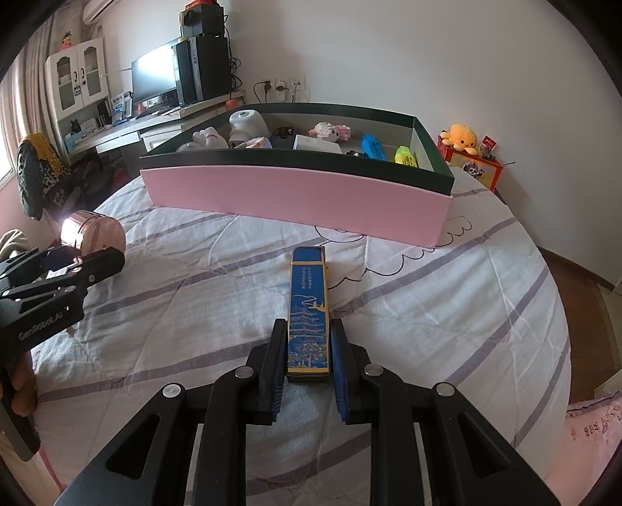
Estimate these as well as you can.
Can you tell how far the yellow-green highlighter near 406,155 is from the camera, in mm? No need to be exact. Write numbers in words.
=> Two hundred thirty-nine millimetres.
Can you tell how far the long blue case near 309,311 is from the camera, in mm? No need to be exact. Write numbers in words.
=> One hundred nine millimetres.
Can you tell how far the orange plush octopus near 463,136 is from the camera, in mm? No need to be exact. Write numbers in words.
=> Seven hundred sixty millimetres.
